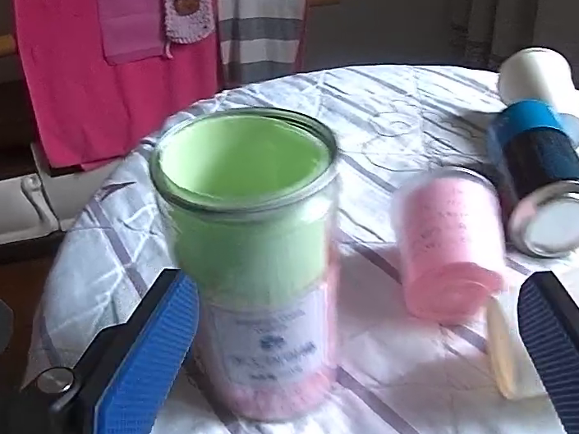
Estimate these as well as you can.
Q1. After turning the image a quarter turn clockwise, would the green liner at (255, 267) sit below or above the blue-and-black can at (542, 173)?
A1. above

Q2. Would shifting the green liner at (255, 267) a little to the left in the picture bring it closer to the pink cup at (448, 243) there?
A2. no

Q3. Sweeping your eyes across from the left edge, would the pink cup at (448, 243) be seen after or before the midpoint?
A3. after

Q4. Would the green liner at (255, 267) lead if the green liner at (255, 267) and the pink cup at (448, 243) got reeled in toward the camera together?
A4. yes

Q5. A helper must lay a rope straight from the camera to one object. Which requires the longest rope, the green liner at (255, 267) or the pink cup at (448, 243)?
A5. the pink cup

